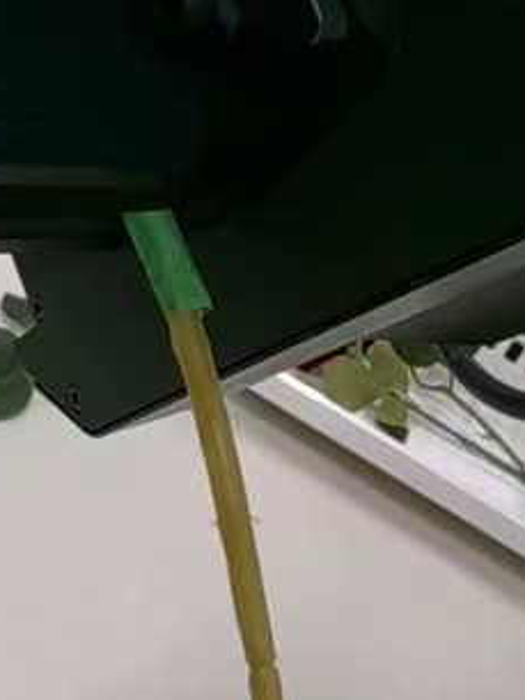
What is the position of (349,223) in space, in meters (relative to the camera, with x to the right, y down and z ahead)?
(0.008, -0.012, 0.086)

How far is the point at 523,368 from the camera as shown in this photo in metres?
0.855

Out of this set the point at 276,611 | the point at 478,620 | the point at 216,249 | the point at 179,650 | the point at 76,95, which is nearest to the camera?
the point at 76,95

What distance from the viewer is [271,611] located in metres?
0.495

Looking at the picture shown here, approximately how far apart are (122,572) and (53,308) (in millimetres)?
360

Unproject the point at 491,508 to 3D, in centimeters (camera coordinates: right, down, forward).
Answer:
(16.5, 11.4, 63.5)

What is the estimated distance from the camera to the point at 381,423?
0.719 meters

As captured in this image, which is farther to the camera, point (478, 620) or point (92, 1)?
point (478, 620)

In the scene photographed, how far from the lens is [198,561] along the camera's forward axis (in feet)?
1.650

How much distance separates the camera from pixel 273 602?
501 millimetres

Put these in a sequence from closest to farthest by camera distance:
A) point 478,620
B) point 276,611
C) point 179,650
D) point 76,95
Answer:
point 76,95 → point 179,650 → point 276,611 → point 478,620

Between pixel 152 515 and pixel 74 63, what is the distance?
46.1 centimetres

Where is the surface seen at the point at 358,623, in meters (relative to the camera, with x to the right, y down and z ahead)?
(0.057, 0.162, 0.520)

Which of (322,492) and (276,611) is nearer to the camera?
(276,611)

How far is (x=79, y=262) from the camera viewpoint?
123mm

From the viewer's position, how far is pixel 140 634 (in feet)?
1.430

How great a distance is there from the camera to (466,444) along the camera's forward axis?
775 millimetres

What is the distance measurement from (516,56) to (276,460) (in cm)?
57.1

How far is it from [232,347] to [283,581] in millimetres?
441

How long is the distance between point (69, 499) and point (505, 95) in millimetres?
456

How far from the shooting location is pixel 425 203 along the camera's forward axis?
0.261ft

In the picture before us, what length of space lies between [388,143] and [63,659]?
14.65 inches
